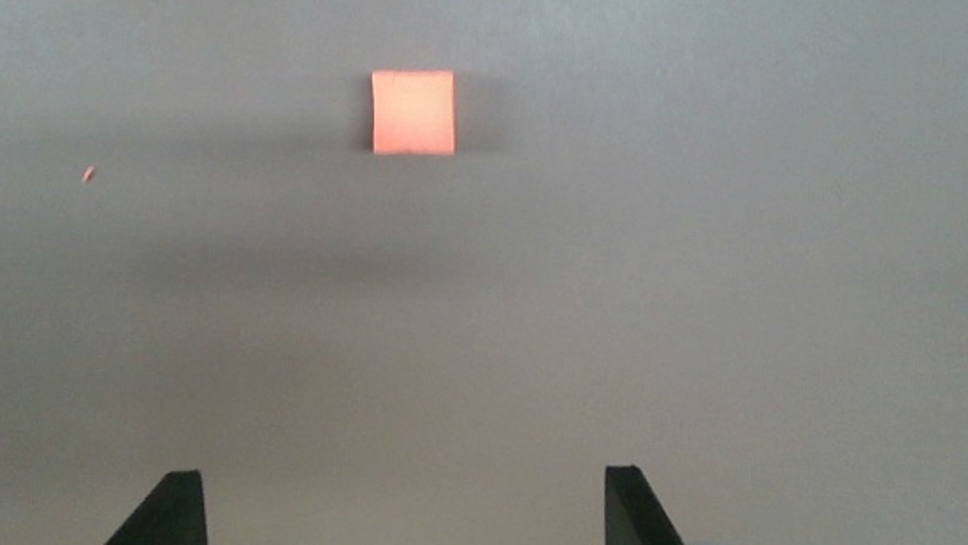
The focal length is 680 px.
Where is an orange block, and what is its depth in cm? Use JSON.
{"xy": [413, 101], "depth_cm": 52.7}
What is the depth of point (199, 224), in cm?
60.3
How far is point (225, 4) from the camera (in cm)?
55.6
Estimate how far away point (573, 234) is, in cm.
59.5
